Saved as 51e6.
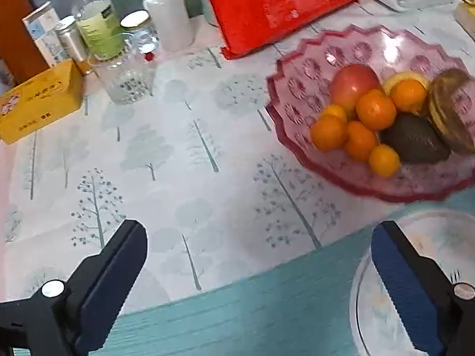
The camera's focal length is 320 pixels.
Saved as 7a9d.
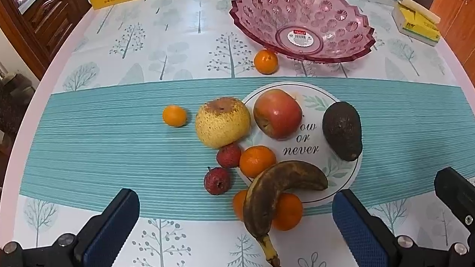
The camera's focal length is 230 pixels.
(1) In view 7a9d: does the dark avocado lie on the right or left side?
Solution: right
